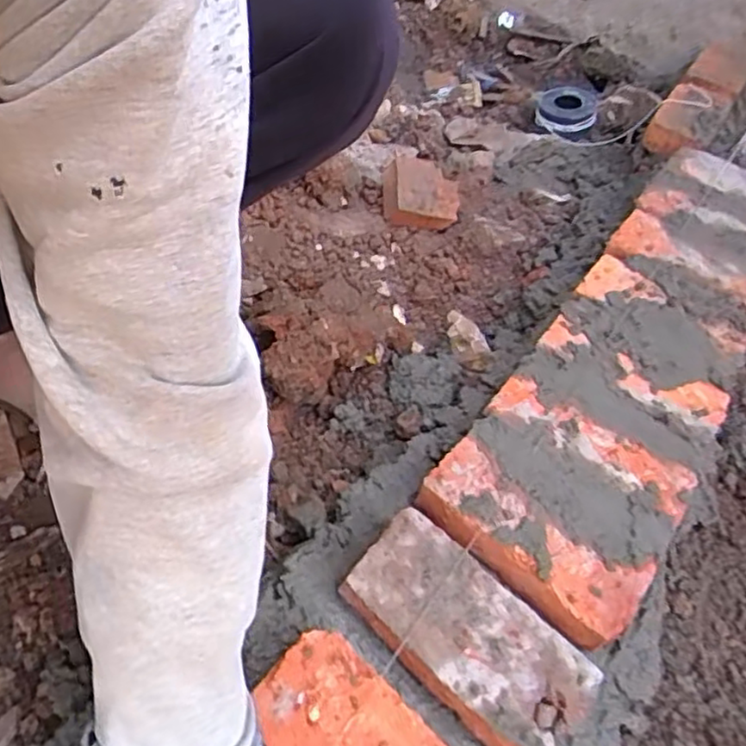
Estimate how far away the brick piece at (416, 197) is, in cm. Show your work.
Edge pixels: (382, 193), (459, 193)
Physical size ≈ 9.7 cm
Apparent size = 459 − 382 = 77 px
Focal length ≈ 670 px
Distance = focal length × physical size / apparent size = 670 × 9.7 / 77 = 84.4 cm
